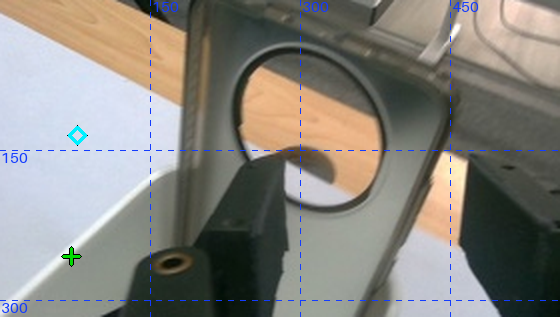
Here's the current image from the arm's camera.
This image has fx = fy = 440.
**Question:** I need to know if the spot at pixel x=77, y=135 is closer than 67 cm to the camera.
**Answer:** Yep.

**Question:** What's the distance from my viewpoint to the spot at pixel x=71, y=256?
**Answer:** About 14.1 cm from the camera.

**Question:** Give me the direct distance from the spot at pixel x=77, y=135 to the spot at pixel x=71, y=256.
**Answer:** That's roughly 18.8 cm.

